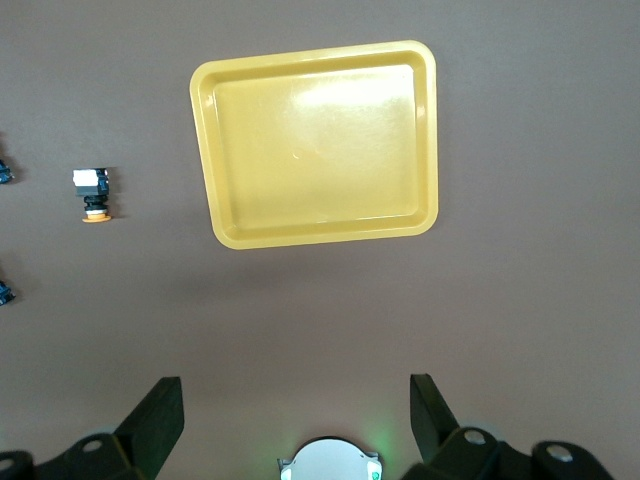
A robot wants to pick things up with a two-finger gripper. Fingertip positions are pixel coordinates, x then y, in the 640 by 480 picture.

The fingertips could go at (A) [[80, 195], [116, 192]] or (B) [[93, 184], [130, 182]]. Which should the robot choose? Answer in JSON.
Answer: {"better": "A", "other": "finger_hits_object"}

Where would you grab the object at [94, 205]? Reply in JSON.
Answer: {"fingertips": [[69, 172], [119, 175]]}

